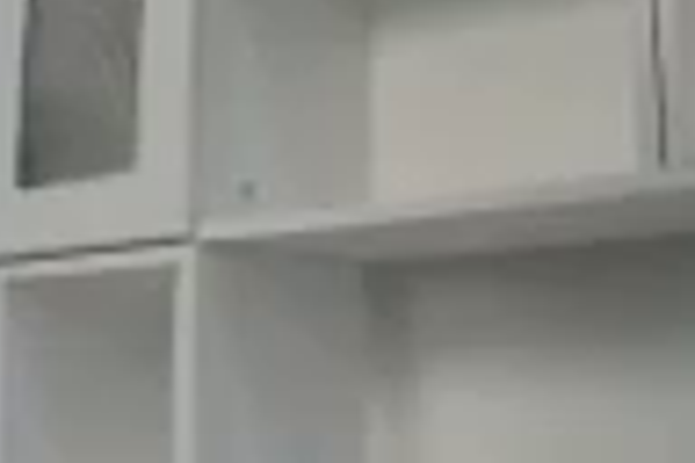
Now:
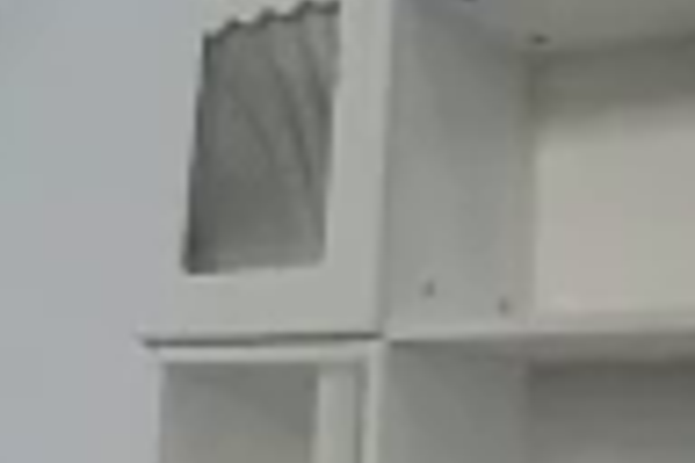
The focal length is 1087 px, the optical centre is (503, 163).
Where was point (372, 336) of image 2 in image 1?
[185, 238]
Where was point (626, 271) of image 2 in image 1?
[458, 165]
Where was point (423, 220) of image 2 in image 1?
[238, 121]
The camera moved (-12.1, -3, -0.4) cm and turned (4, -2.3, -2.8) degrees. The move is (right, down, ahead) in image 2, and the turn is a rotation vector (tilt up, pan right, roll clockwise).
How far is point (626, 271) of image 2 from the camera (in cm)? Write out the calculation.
Match in image 1: (458, 165)
Lens distortion: small
Corrected for the turn = (458, 165) rotated by (-4, 2.3, 2.8) degrees = (500, 240)
Disparity in x = 500 - 626 = -126 px
Pixels from centre = 500 - 503 = -3 px
Depth = (focal length * move right - pixels from centre * move ahead) / disparity = (1087 * (-12.1) - (-3) * (-0.4)) / (-126) = (-13152.7 - 1.2) / (-126) = -13153.9 / (-126) = 104.4 cm
